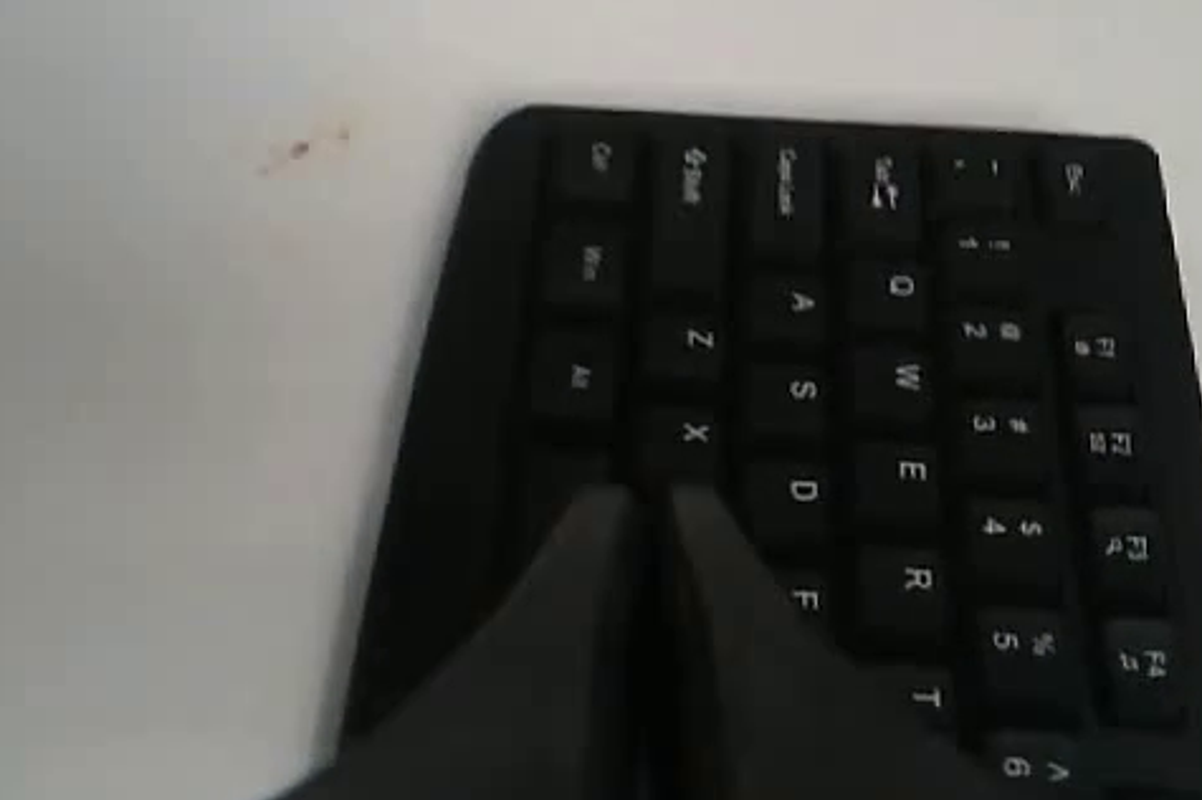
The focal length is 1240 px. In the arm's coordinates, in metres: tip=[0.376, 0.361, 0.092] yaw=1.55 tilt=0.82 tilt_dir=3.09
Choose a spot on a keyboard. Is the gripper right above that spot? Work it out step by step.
Keyboard: pixel (899, 335)
Spot straight below the gripper: (604, 761)
Gap right in the picture ~ 0.053 m
Gap up in the picture ~ 0.074 m
Picture right, in the arm's axes = (cos(yaw), sin(yaw)) = (cos(1.55), sin(1.55)) = (0.021, 1.000)
Picture up, in the arm's axes = (-sin(yaw), cos(yaw)) = (-1.000, 0.021)
Move = gap right * picture right + gap up * picture up = 0.053 * (0.021, 1.000) + 0.074 * (-1.000, 0.021) = (-0.073, 0.055) m
New position = tip + move = (0.376, 0.361) + (-0.073, 0.055) = (0.303, 0.416) m
Length of the move = sqrt((-0.073)**2 + 0.055**2) = 0.091 m
Lined up (within 0.02 m)? 0.091 >= 0.02, so no
